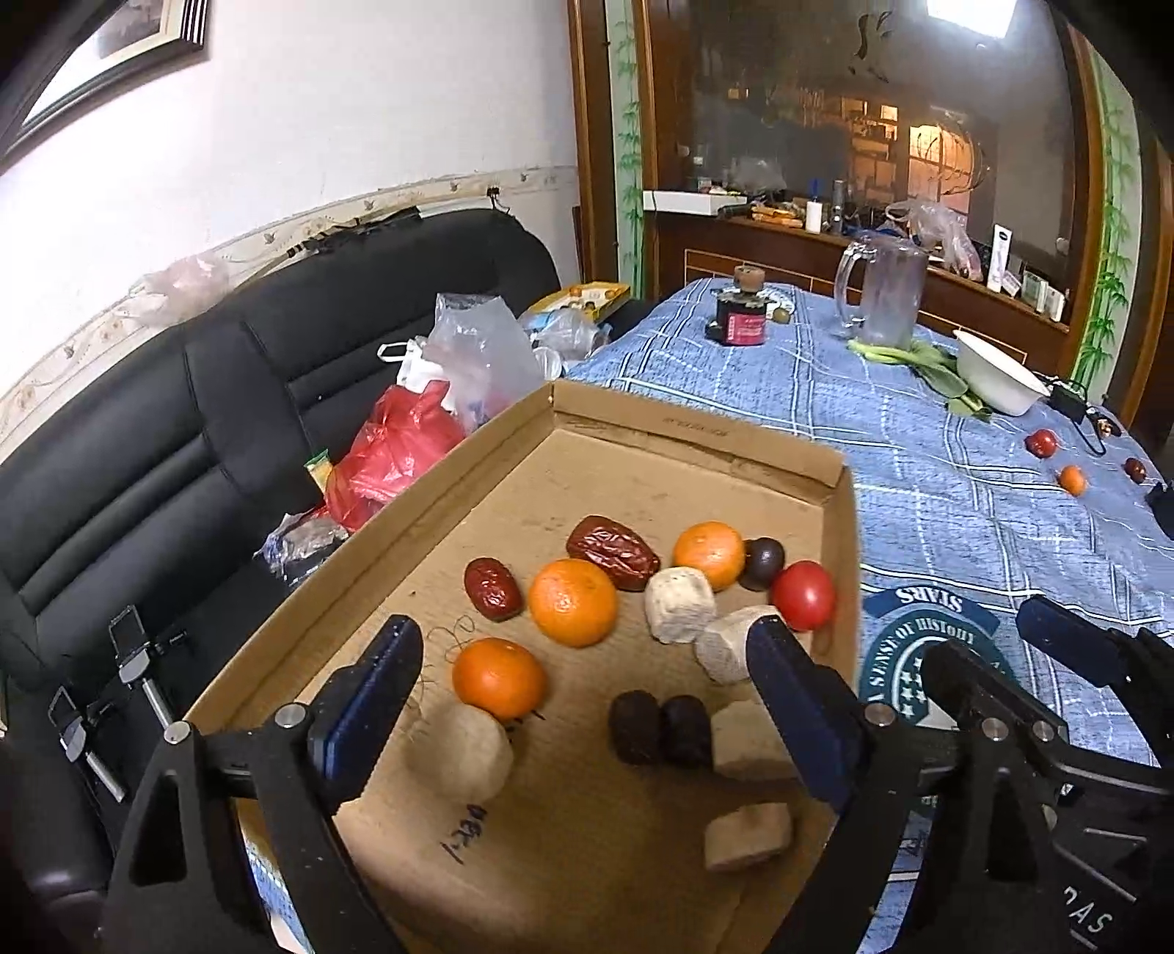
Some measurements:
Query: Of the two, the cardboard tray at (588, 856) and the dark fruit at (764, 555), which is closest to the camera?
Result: the cardboard tray
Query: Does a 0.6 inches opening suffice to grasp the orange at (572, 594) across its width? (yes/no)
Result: no
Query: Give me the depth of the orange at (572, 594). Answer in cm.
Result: 16.7 centimeters
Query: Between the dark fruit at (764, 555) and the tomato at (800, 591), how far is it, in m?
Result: 0.025 meters
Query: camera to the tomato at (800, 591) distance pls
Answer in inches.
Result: 7.1 inches
